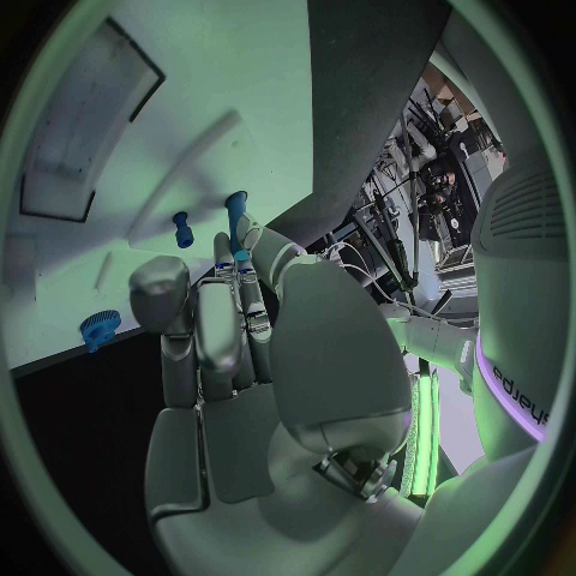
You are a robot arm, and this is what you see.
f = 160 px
**Question:** Do you think the shorter blue peg at (x=183, y=229) or the spot at pixel (x=288, y=174) is closer to the camera?
**Answer:** the shorter blue peg at (x=183, y=229)

**Question:** How far into the scene is the spot at pixel (x=144, y=199), counting from the camera? (Unit: mm)
**Answer:** 75mm

**Question:** What's the straight distance from the shorter blue peg at (x=183, y=229) over to the spot at pixel (x=144, y=199)? (Unit: mm)
**Answer:** 33mm

**Question:** Tell me the distance from the camera to the spot at pixel (x=267, y=136). (Unit: mm)
**Answer:** 95mm

**Question:** What's the depth to the spot at pixel (x=294, y=143)? (Unit: mm)
**Answer:** 115mm

